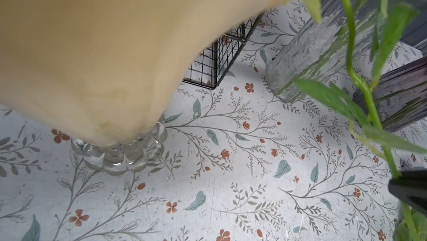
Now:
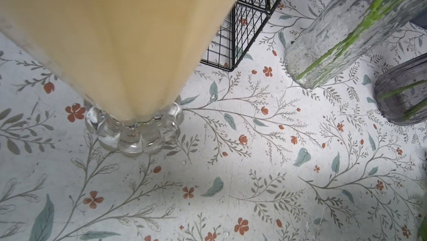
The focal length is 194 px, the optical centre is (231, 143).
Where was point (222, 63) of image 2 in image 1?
[205, 81]
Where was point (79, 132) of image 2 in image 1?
[65, 153]
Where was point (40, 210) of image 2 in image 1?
[27, 230]
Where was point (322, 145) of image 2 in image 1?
[302, 156]
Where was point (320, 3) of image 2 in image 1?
[301, 20]
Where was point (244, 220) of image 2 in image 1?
[226, 232]
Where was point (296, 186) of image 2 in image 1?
[276, 197]
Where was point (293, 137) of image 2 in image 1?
[273, 150]
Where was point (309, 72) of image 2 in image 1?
[287, 89]
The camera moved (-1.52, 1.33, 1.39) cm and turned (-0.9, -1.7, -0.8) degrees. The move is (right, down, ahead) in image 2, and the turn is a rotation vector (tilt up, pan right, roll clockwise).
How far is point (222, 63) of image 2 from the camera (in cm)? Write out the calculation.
Same point in image 1: (205, 81)
Lens distortion: small, but non-square pixels can throw off triangulation
Depth ≈ 25.6 cm
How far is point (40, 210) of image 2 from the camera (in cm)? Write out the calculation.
Same point in image 1: (27, 230)
Lens distortion: small, but non-square pixels can throw off triangulation
Depth ≈ 15.8 cm
